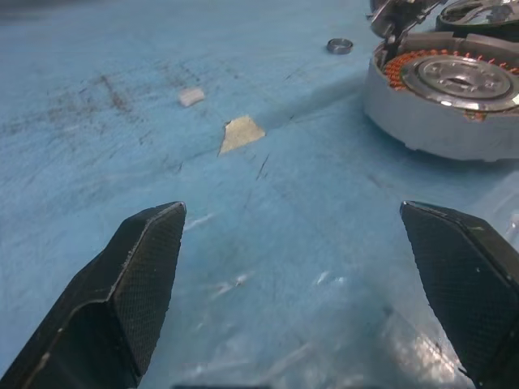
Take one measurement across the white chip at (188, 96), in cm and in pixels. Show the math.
Physical span ≈ 1.7 cm
Opposite edges: (179, 101), (202, 90)
Span in the image = √((202 − 179)² + (101 − 90)²) = 25 px
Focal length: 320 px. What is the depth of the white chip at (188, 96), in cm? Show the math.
Depth = focal length × physical span ÷ span in the image = 320 × 1.7 ÷ 25 = 21.8 cm
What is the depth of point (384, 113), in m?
0.150
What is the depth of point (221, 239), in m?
0.130
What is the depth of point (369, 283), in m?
0.116
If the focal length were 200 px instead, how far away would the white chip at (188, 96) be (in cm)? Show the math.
Depth = focal length × physical span ÷ span in the image = 200 × 1.7 ÷ 25 = 13.6 cm
